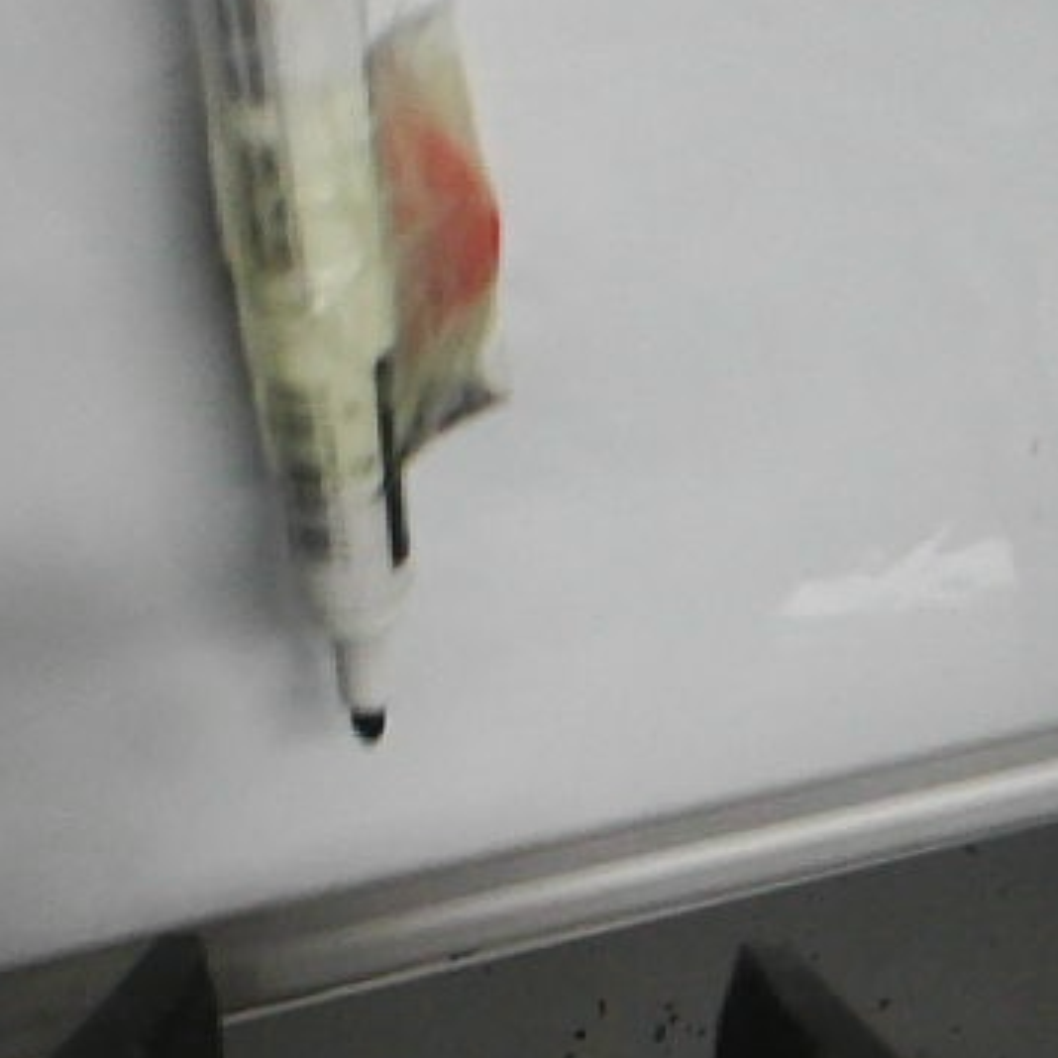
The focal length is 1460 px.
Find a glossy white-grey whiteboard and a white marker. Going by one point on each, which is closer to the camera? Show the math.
Glossy white-grey whiteboard: at (964, 316), depth ≈ 18.3 cm
White marker: at (277, 34), depth ≈ 12.3 cm
Depths: 12.3 < 18.3
Closer to the camera: white marker
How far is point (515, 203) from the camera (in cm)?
16.1
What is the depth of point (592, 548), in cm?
19.6
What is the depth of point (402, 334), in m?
0.147
